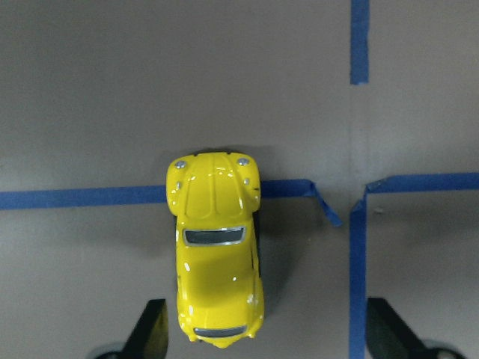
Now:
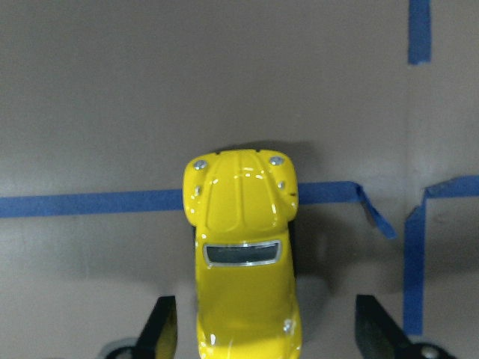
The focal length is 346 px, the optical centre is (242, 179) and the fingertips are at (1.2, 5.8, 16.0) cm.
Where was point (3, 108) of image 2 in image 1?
[11, 115]
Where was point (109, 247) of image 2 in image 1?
[102, 234]
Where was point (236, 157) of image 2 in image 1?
[210, 158]
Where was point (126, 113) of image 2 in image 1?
[117, 120]
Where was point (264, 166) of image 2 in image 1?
[233, 166]
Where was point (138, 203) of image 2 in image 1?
[128, 197]
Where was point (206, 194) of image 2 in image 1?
[185, 188]
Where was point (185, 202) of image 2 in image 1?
[168, 195]
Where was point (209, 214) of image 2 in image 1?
[187, 205]
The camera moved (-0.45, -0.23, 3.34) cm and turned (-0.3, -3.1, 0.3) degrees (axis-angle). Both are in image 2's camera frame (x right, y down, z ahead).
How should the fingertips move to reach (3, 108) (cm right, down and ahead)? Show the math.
Same point in image 1: (11, 115)
Lens distortion: small
Without the rotation = (11, 115) rotated by (0.3, 3.1, -0.3) degrees = (37, 116)
Disparity in x = 37 - 3 = 34 px
Pixels from centre = 37 - 242 = -205 px
Depth = (focal length * move right - pixels from centre * move ahead) / disparity = (346 * (-0.45) - (-205) * 3.34) / 34 = (-155.7 - (-684.7)) / 34 = 529 / 34 = 15.6 cm
Right of the camera = (x - centre x) * depth / focal length = (3 - 242) * 15.6 / 346 = -10.8 cm
Down from the camera = (y - centre y) * depth / focal length = (108 - 179) * 15.6 / 346 = -3.2 cm
Offset = (right, down, depth) - fingertips = (-10.8, -3.2, 15.6) - (1.2, 5.8, 16.0) = (-12.0, -9.0, -0.4) cm
Would the fingertips close on that exact spot? no
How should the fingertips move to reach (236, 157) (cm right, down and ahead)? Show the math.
Same point in image 1: (210, 158)
Lens distortion: small
Without the rotation = (210, 158) rotated by (0.3, 3.1, -0.3) degrees = (229, 156)
Disparity in x = 229 - 236 = -7 px, too small to triangulate
Depth: about 14.7 cm
Right of the camera = (x - centre x) * depth / focal length = (236 - 242) * 14.7 / 346 = -0.3 cm
Down from the camera = (y - centre y) * depth / focal length = (157 - 179) * 14.7 / 346 = -0.9 cm
Offset = (right, down, depth) - fingertips = (-0.3, -0.9, 14.7) - (1.2, 5.8, 16.0) = (-1.5, -6.7, -1.3) cm
Would the fingertips close on that exact spot? no
